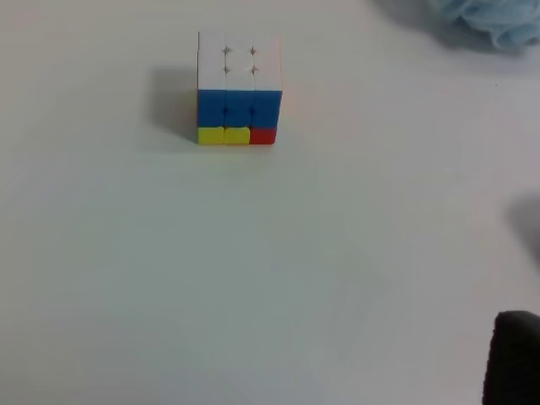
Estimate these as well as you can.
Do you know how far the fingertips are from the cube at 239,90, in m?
0.315
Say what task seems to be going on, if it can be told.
Unclear, possibly tabletop object handling
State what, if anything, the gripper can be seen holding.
Nothing visible
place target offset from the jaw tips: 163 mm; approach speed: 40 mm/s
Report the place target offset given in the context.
163 mm
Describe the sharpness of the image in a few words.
Slightly soft and blurry
